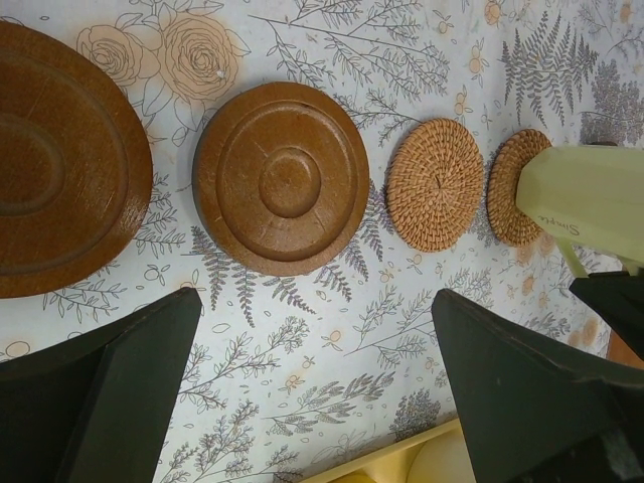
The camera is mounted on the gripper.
Checking the surface at <32, 139> against the surface at <480, 289>, the one with less depth is the surface at <32, 139>.
From the lens, the surface at <532, 219> is about 0.339 m away.
The surface at <463, 153> is at a depth of 0.298 m.
